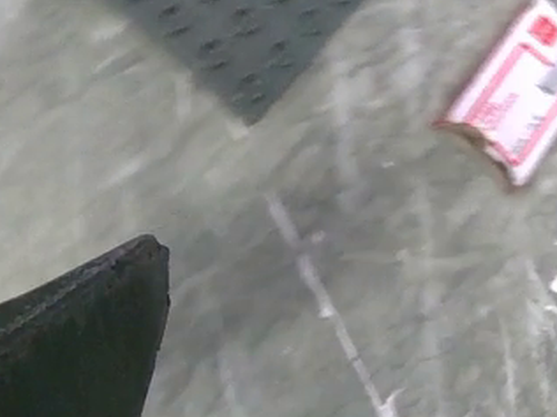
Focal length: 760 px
Comparing how far the spot at pixel (372, 317) and the spot at pixel (148, 345) are from the camera, the nearer is the spot at pixel (148, 345).
The straight-line distance between the spot at pixel (20, 277) and the spot at pixel (494, 90) is 6.6 in.
From where the picture was taken, the spot at pixel (494, 90) is about 10.6 in away.
The spot at pixel (460, 69) lies at roughly 11.1 in from the camera.
Relative to the camera, the spot at pixel (64, 382) sits at a depth of 4.4 in.
The z-distance from the camera to the spot at pixel (392, 368) is 10.3 in.
